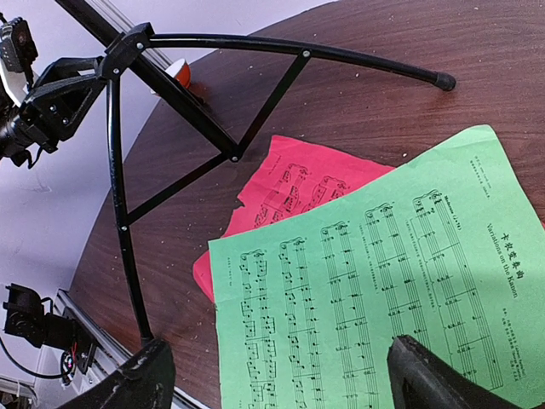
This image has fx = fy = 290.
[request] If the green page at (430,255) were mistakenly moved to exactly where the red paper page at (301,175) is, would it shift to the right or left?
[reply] Left
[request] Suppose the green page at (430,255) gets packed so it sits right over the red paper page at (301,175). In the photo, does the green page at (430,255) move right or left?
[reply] Left
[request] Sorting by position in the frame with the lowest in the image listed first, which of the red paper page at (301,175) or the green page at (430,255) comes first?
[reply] The green page
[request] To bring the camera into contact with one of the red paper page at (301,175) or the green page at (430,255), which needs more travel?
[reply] The red paper page
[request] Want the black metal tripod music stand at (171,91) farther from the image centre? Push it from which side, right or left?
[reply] Right
